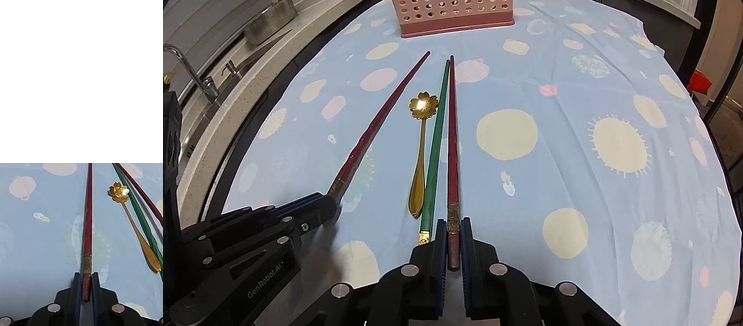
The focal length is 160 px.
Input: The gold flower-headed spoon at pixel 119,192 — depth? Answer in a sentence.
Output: In this image, the depth of the gold flower-headed spoon at pixel 119,192 is roughly 18.4 centimeters.
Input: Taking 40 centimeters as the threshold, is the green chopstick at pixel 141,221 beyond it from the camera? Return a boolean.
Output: False
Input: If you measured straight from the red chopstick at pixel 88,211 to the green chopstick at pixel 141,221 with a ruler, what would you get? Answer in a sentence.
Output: The direct distance between the red chopstick at pixel 88,211 and the green chopstick at pixel 141,221 works out to 6.4 centimeters.
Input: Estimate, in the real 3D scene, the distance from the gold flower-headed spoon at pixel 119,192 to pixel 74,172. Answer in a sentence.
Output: Measured point to point, the gold flower-headed spoon at pixel 119,192 and pixel 74,172 are 7.0 centimeters apart.
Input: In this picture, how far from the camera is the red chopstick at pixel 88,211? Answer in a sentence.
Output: Relative to the camera, the red chopstick at pixel 88,211 sits at a depth of 17.3 centimeters.
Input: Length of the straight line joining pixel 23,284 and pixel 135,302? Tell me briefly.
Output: Pixel 23,284 and pixel 135,302 sit about 10.0 centimeters from each other.
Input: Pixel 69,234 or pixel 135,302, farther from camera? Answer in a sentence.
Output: Of pixel 69,234 and pixel 135,302, the camera is farther from pixel 69,234.
